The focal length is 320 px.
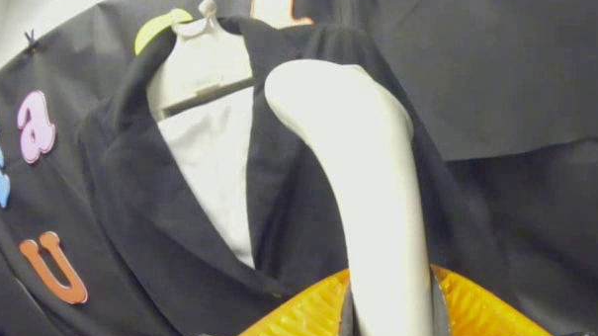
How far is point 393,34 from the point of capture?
0.687 meters

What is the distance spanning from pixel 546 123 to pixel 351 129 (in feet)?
1.420

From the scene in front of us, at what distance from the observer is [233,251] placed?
12.15 inches

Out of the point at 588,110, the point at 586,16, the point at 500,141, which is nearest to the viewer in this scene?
the point at 586,16

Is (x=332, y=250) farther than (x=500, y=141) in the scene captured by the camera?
No

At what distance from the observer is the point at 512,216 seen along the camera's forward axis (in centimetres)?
58.3

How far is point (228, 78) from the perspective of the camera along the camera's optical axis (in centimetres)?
33.4

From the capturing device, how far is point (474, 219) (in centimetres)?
33.7

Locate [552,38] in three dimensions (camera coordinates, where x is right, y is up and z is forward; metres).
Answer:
(0.334, 0.207, 0.297)

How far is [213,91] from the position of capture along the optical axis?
332 mm

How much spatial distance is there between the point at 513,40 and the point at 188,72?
46.1 cm

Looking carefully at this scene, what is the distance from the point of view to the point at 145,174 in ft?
1.017

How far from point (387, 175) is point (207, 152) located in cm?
24.3

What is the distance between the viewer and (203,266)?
29.9cm

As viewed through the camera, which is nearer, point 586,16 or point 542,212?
point 586,16

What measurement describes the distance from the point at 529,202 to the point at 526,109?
0.240 m

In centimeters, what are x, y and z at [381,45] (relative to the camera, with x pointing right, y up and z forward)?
(20.2, 37.0, 76.3)

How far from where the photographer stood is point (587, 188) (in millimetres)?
347

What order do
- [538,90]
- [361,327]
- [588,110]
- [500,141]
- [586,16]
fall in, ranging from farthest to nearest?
[500,141] > [538,90] > [588,110] > [586,16] > [361,327]

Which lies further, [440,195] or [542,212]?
[542,212]

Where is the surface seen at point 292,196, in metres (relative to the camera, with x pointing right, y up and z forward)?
(-0.007, -0.031, 0.307)

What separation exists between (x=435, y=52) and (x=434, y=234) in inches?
17.30

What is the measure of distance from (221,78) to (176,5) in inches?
25.46
